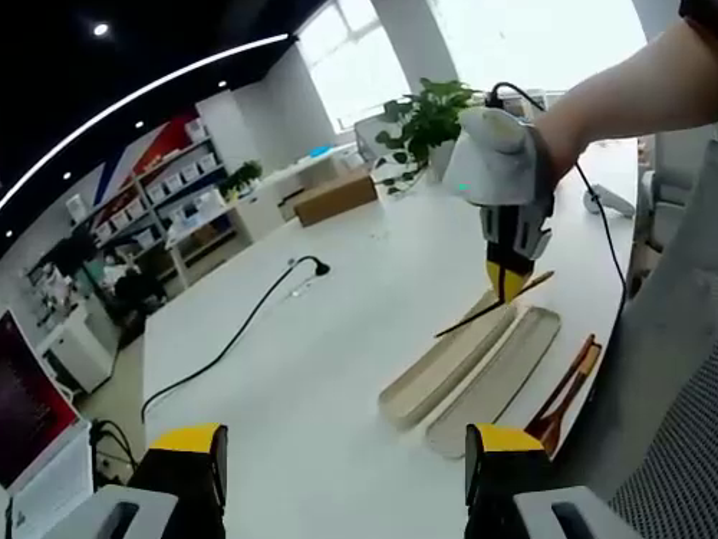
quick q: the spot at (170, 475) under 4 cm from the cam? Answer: No.
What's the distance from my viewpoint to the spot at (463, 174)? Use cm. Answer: It's 21.6 cm away.
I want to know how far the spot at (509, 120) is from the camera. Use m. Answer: Its depth is about 0.175 m.
